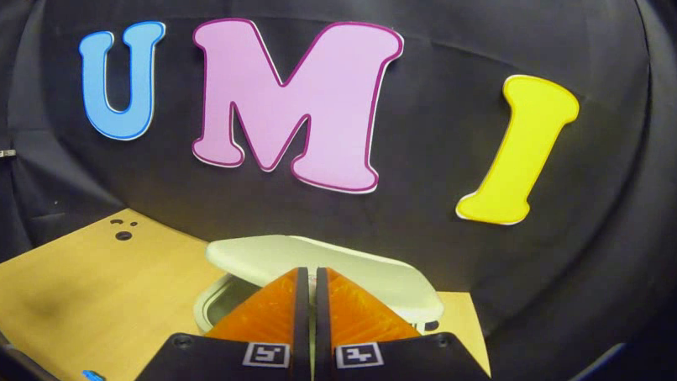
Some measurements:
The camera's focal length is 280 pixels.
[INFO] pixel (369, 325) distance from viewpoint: 9.6cm
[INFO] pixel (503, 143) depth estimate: 36.4cm
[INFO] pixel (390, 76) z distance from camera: 34.6cm
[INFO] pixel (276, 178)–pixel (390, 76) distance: 27.0cm
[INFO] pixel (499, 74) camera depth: 31.2cm
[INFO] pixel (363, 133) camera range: 39.3cm
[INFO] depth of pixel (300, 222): 51.4cm
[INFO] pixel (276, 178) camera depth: 46.3cm
